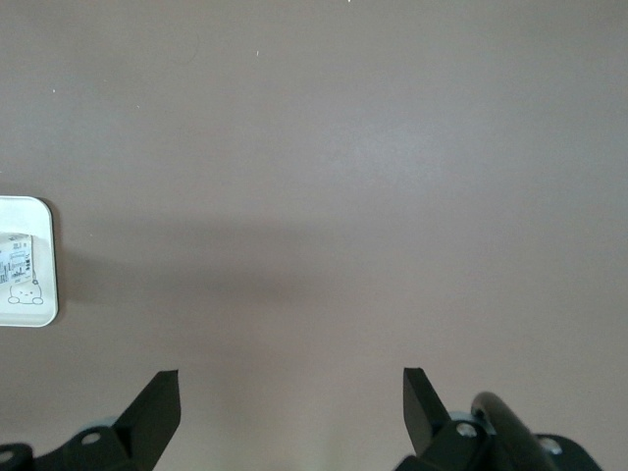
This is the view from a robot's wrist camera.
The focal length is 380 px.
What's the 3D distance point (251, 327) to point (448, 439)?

The distance of point (251, 327) from point (448, 439) is about 56.8 cm.

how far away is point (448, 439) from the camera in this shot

The z-distance from the camera to point (448, 439) is 10.2 cm.

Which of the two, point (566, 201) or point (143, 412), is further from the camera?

Between point (566, 201) and point (143, 412), the greater distance from the camera belongs to point (566, 201).

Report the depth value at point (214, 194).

The range from the camera to point (214, 194) is 61.1 cm.

